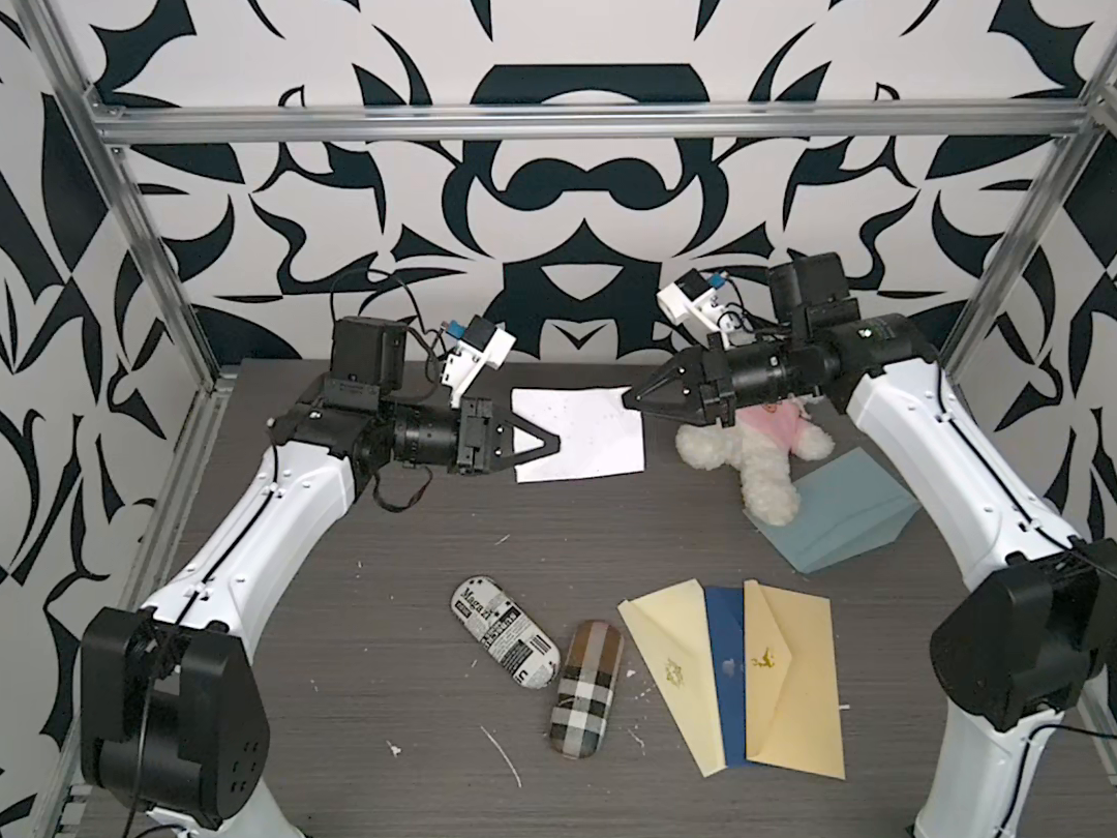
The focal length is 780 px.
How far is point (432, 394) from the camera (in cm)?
71.3
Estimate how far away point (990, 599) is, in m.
0.501
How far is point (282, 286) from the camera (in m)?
1.152
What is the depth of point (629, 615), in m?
0.957
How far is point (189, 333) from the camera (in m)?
1.168
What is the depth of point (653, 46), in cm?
89.0
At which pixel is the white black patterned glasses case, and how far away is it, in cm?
(492, 618), 92.2 cm
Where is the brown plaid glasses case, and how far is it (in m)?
(582, 700), 0.859 m
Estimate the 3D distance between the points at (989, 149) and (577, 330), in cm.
59.5
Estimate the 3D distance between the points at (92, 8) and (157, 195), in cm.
22.2
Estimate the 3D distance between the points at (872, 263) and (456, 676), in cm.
81.0
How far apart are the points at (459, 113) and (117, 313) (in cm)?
51.5
